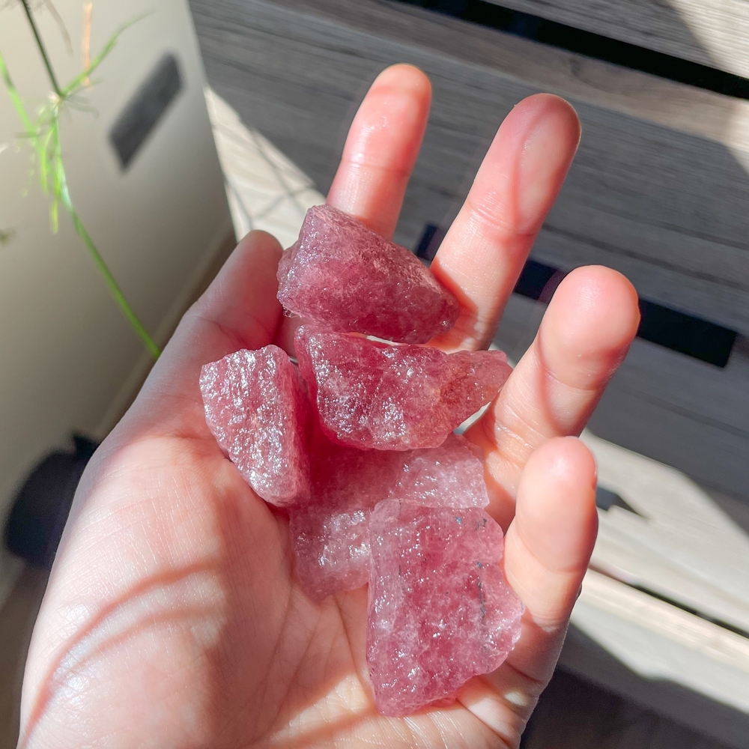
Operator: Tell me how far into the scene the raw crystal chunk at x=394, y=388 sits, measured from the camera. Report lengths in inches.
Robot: about 8.0 in
